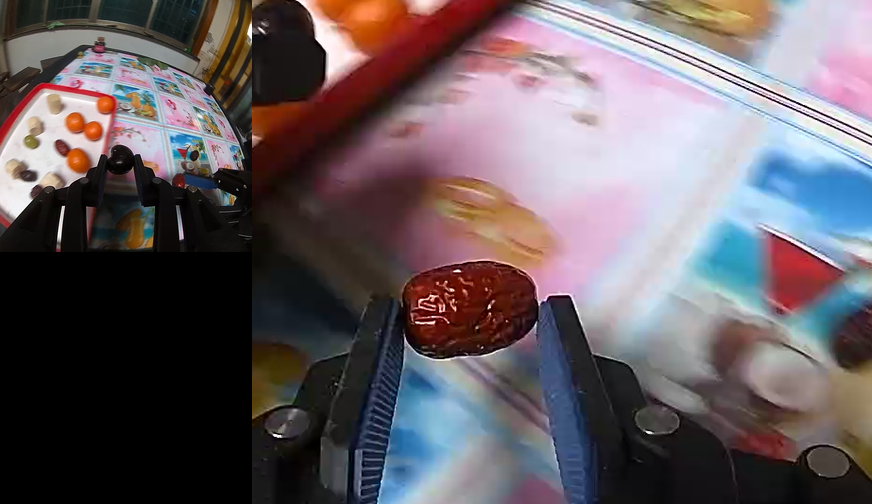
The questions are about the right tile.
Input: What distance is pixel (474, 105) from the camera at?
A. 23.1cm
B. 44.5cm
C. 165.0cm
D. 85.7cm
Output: A
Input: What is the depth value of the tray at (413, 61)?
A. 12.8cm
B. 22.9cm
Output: B
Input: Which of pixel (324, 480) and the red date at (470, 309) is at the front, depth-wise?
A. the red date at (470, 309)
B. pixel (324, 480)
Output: B
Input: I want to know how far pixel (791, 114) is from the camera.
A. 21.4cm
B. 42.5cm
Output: A
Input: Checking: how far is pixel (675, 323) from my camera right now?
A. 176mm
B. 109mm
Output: A
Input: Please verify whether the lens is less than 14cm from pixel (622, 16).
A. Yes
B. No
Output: B
